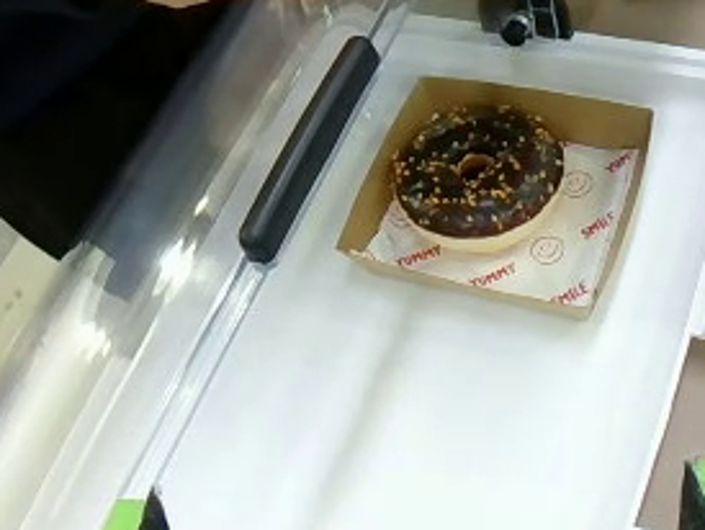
[request] Find the distance between the chocolate donut at pixel [479, 173] and the camera.
Options: 490mm | 314mm | 202mm
[reply] 490mm
[request] Find the distance between pixel [39, 147] and the camera.
Options: 625mm | 285mm | 192mm | 422mm
[reply] 625mm
[request] In this picture, how far from the camera is pixel [348, 214]?
Options: 791mm | 534mm
[reply] 534mm
